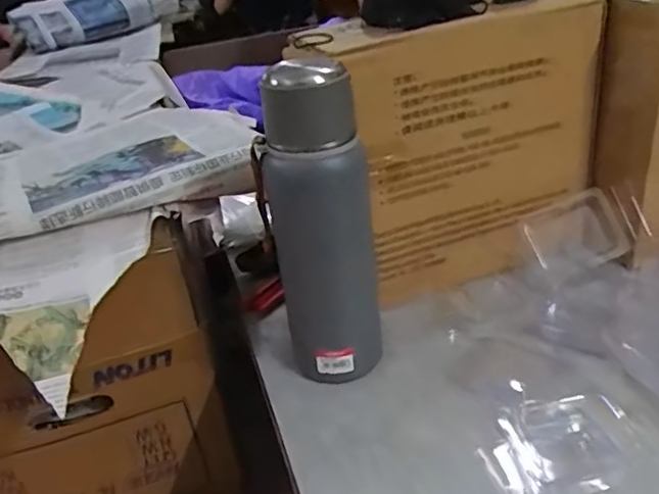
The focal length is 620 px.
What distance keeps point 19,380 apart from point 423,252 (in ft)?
1.37

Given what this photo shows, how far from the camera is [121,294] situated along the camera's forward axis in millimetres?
592

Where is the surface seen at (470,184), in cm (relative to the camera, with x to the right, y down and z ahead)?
(14.1, -6.3, 62.2)

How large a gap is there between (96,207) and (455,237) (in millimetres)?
353

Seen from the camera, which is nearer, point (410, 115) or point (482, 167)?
point (410, 115)

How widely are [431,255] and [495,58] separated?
0.666ft

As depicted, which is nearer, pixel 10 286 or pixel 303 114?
pixel 303 114

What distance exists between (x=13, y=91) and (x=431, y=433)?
860 millimetres

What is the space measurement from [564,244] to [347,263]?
0.30 m

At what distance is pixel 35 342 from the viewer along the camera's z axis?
0.48 meters

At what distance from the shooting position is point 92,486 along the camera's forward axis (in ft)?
2.37

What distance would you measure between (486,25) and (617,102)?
0.559 ft

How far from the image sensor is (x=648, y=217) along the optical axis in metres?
0.63

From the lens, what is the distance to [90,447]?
698 millimetres

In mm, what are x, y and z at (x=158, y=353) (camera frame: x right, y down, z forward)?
(-182, 114, 661)

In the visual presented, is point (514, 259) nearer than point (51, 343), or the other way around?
point (51, 343)

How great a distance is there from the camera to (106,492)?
28.77 inches

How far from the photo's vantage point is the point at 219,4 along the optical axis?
241.0 centimetres

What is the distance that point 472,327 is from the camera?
60.3cm

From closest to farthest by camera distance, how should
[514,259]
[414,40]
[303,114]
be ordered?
[303,114] → [414,40] → [514,259]

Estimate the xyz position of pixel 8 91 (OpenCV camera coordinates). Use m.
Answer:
(-0.521, -0.253, 1.008)

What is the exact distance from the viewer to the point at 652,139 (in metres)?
0.59

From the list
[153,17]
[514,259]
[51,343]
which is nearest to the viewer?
[51,343]
